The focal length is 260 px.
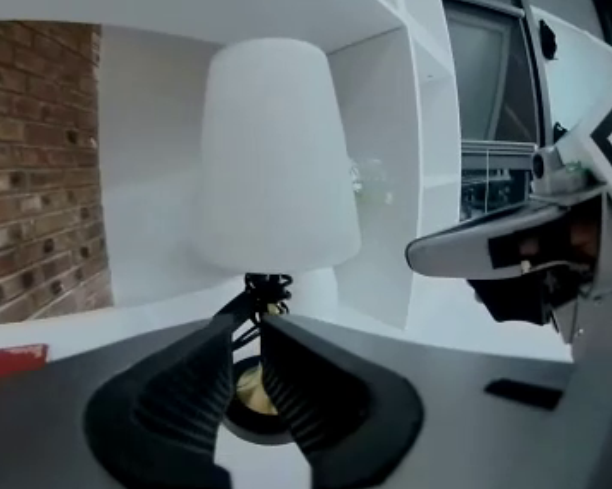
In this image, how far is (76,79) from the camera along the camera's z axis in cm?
45.2

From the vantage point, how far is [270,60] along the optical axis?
15.1cm

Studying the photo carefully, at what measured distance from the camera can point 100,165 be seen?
64.0cm

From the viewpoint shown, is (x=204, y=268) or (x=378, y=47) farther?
(x=204, y=268)

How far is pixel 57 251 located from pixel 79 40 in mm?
648

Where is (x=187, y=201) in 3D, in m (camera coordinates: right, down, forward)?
(-0.370, -0.127, 0.750)

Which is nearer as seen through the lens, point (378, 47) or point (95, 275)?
point (378, 47)

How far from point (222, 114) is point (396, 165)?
12.53 inches

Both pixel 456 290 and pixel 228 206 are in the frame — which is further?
pixel 456 290

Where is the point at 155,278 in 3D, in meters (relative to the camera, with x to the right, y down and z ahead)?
(-0.504, 0.138, 0.801)

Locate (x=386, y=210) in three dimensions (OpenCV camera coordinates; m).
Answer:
(0.134, -0.053, 0.434)

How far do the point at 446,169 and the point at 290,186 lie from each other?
0.56m

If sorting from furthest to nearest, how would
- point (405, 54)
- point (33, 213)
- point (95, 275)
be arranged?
point (95, 275), point (33, 213), point (405, 54)

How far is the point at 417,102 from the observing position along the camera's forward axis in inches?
13.89

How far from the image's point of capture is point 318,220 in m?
0.18

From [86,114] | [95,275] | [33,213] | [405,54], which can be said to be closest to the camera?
[405,54]

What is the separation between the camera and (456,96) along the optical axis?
0.52 meters

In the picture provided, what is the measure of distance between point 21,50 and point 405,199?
867 mm

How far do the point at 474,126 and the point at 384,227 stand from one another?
1.26 metres

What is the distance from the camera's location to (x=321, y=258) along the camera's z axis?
7.34 inches

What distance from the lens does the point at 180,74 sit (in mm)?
624

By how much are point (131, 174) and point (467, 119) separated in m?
1.57

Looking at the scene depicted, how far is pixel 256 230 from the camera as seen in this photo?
174mm
